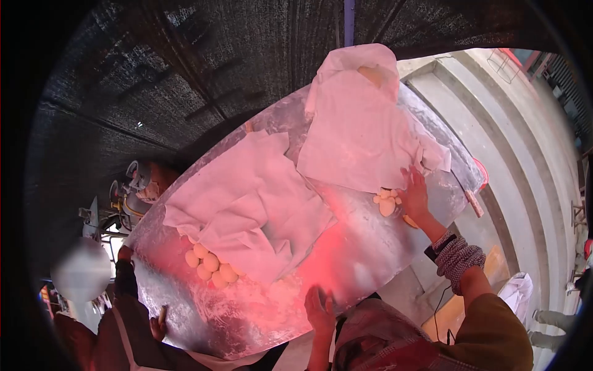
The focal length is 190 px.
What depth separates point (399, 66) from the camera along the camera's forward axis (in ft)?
3.91

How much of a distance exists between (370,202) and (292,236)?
270 mm

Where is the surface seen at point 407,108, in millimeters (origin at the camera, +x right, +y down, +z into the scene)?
(379, -355, 640)

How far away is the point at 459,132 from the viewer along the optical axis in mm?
1049

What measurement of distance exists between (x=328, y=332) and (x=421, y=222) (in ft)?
1.24

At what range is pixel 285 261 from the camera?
0.53 meters

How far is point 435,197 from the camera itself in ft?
1.86

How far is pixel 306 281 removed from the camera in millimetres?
597

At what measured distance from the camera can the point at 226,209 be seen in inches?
23.81

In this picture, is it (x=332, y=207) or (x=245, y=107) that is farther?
(x=245, y=107)

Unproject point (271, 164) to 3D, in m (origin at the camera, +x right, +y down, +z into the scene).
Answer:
(-0.147, -0.111, 0.643)

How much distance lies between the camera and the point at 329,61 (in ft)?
1.85

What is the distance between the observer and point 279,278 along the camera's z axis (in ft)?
1.83

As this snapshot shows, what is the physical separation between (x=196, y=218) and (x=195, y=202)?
0.07 meters

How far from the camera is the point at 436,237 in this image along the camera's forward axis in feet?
1.31

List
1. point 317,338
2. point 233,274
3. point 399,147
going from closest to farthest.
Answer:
point 317,338, point 399,147, point 233,274

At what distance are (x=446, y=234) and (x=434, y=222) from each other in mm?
67

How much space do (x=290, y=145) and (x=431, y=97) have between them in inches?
50.41

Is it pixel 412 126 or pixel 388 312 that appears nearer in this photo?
pixel 388 312

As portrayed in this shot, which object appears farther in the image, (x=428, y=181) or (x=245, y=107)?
(x=245, y=107)

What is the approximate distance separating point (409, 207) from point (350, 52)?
0.58 metres

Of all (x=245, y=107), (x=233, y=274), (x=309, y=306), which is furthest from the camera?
(x=245, y=107)

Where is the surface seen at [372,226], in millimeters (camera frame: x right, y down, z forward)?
(187, 93, 572)
